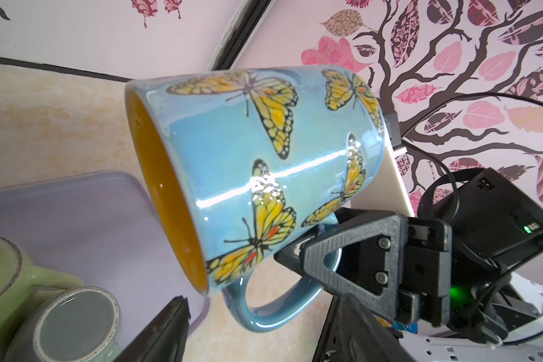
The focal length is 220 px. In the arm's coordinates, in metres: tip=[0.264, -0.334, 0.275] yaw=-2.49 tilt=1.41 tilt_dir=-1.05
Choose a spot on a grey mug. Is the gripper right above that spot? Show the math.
Grey mug: pixel (76, 322)
Spot straight below the gripper: (238, 322)
Gap right in the picture ≈ -0.062 m
Gap up in the picture ≈ 0.027 m
Picture right, in the arm's axes = (cos(yaw), sin(yaw)) = (cos(-2.49), sin(-2.49)) = (-0.795, -0.606)
Picture up, in the arm's axes = (-sin(yaw), cos(yaw)) = (0.606, -0.795)
Move = gap right × picture right + gap up × picture up = -0.062 × (-0.795, -0.606) + 0.027 × (0.606, -0.795) = (0.066, 0.016) m
Target = tip + move = (0.264, -0.334) + (0.066, 0.016) = (0.330, -0.318) m
Distance to move = √(0.066² + 0.016²) = 0.068 m
Lined up (within 0.02 m)? 0.068 ≥ 0.02, so no
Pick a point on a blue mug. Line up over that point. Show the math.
Blue mug: pixel (267, 168)
Spot straight below the gripper: (238, 322)
Gap right in the picture ≈ -0.032 m (as if seen from straight overhead; perspective puts the point's pixel right of the landing spot)
Gap up in the picture ≈ 0.023 m
Picture right, in the arm's axes = (cos(yaw), sin(yaw)) = (cos(-2.49), sin(-2.49)) = (-0.795, -0.606)
Picture up, in the arm's axes = (-sin(yaw), cos(yaw)) = (0.606, -0.795)
Move = gap right × picture right + gap up × picture up = -0.032 × (-0.795, -0.606) + 0.023 × (0.606, -0.795) = (0.039, 0.001) m
Target = tip + move = (0.264, -0.334) + (0.039, 0.001) = (0.303, -0.333) m
Distance to move = √(0.039² + 0.001²) = 0.039 m
Lined up before the move (within 0.02 m)? 0.039 ≥ 0.02, so no
